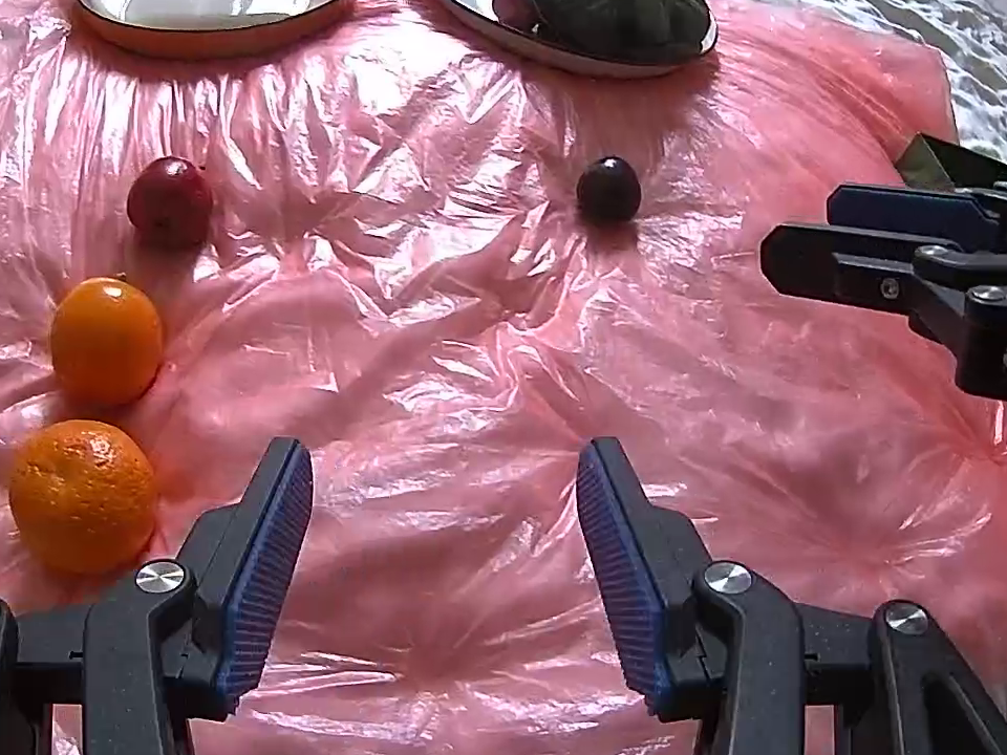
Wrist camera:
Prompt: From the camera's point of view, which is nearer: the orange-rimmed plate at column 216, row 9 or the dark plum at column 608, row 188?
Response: dark plum

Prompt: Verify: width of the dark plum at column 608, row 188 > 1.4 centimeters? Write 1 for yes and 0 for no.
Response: 1

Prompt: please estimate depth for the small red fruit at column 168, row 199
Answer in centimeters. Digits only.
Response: 21.4

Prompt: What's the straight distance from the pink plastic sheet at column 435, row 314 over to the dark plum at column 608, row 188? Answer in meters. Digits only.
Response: 0.096

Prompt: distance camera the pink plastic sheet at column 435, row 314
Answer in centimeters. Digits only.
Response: 21.1

